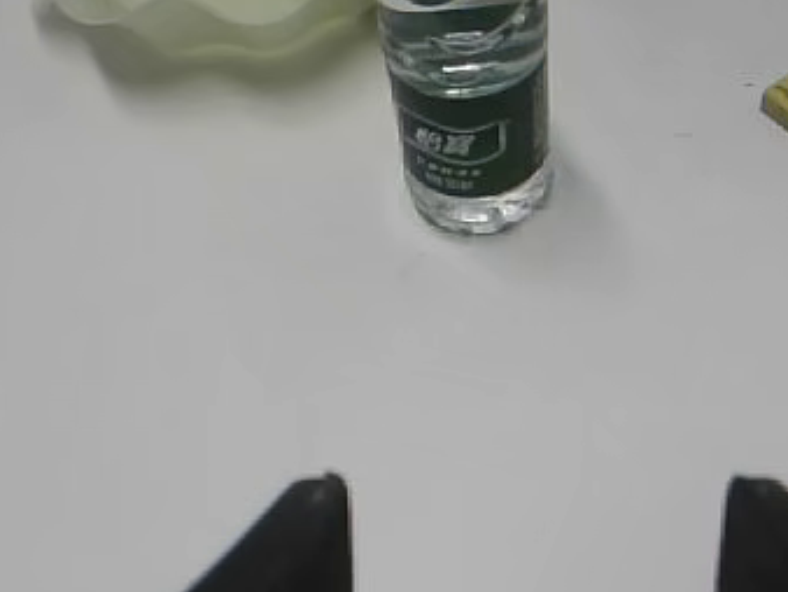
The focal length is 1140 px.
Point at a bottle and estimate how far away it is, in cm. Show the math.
Pixel: (462, 38)
Edge pixels: (378, 6), (546, 3)
Span in the image = sqrt((546 - 378)**2 + (6 - 3)**2) = 168 px
Actual span ~ 5.5 cm
Distance = focal length * actual span / span in the image = 1140 * 5.5 / 168 = 37.3 cm
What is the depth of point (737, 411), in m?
0.398
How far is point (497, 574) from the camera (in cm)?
36.5
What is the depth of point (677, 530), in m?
0.372
